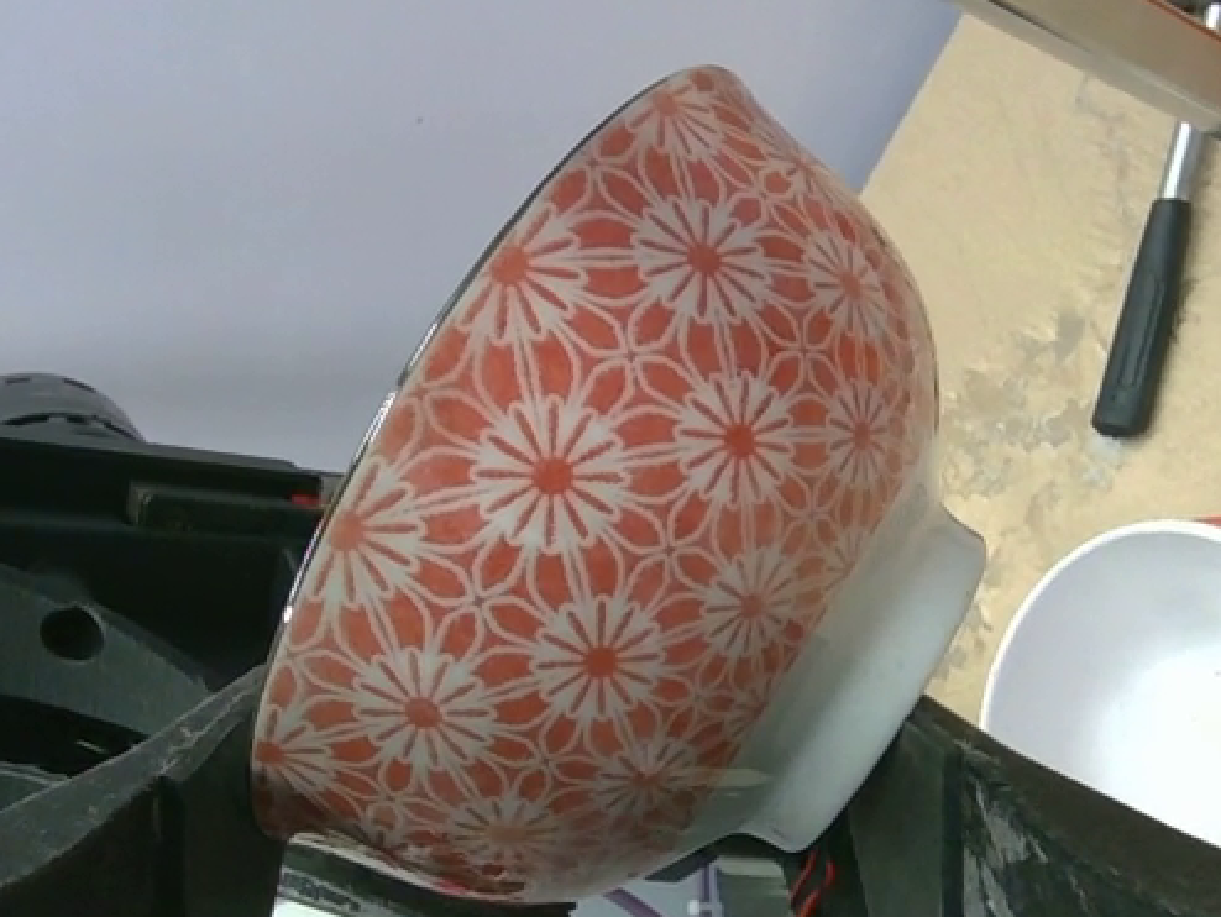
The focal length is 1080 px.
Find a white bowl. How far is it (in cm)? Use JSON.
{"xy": [1204, 680], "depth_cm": 27.0}
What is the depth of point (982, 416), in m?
0.443
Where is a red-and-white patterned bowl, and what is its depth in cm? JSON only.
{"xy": [636, 587], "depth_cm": 9.5}
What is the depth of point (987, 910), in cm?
9.2
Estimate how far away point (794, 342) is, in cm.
9.8
